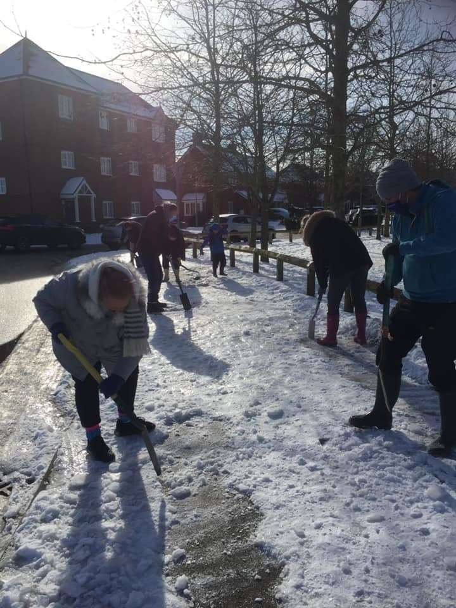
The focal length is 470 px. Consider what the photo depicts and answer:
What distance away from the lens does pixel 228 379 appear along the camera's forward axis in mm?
4789

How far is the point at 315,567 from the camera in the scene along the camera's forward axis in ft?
7.49

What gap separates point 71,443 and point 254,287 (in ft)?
22.2

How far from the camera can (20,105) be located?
97.8 feet

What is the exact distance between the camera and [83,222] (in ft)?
109

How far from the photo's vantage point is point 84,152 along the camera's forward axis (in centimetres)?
3403

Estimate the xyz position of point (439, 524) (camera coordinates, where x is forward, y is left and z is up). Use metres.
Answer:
(2.51, -1.14, -1.19)

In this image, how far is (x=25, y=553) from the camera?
2453mm

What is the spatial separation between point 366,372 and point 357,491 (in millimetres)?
2134

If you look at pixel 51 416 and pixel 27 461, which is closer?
pixel 27 461

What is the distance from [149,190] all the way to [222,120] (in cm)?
3048

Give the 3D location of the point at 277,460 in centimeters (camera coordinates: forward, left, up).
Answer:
(323, -34, -108)

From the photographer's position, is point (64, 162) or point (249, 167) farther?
point (64, 162)

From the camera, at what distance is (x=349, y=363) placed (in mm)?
5098

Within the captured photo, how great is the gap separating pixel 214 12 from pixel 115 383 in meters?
10.9

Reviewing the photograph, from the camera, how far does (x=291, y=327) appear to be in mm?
6570

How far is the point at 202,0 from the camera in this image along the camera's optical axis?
9750 mm

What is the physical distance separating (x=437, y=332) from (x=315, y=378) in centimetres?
182

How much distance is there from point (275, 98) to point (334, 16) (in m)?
1.61

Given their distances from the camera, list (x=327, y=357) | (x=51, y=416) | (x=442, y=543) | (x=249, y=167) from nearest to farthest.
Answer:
(x=442, y=543)
(x=51, y=416)
(x=327, y=357)
(x=249, y=167)

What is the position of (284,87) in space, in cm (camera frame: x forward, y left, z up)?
(778, -95, 362)

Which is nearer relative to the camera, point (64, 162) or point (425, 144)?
point (425, 144)

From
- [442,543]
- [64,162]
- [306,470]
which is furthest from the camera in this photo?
[64,162]
